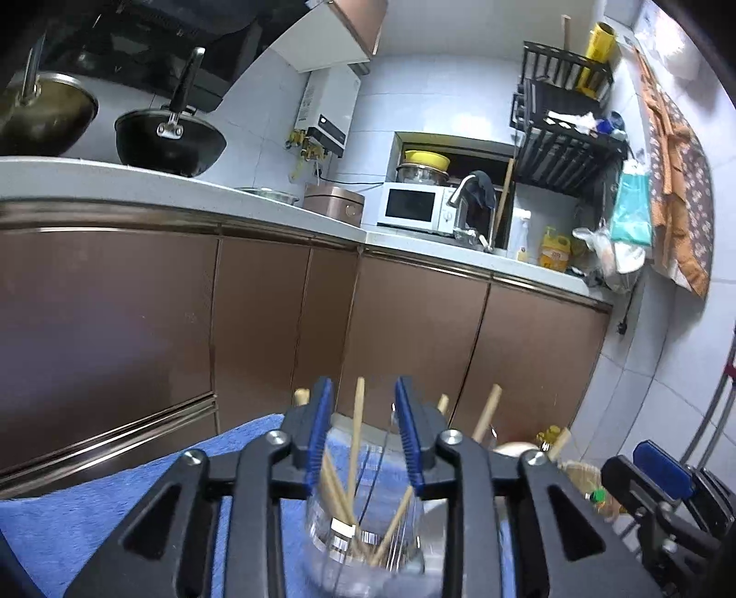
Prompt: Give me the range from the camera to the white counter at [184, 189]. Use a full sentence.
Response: The distance from the camera to the white counter at [184, 189] is 32.3 cm.

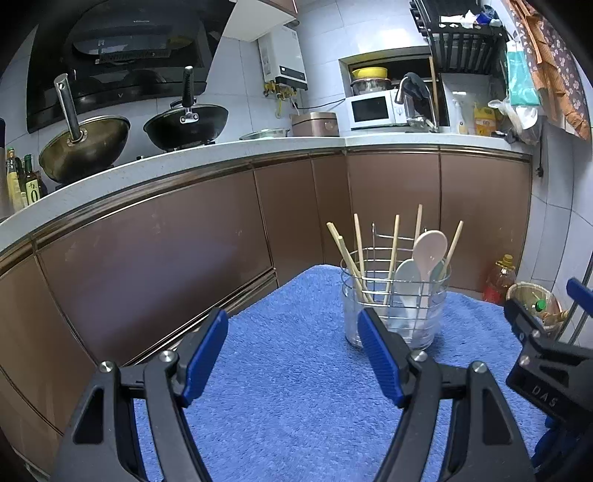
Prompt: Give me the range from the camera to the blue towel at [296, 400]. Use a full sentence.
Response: The distance from the camera to the blue towel at [296, 400] is 24.9 cm.

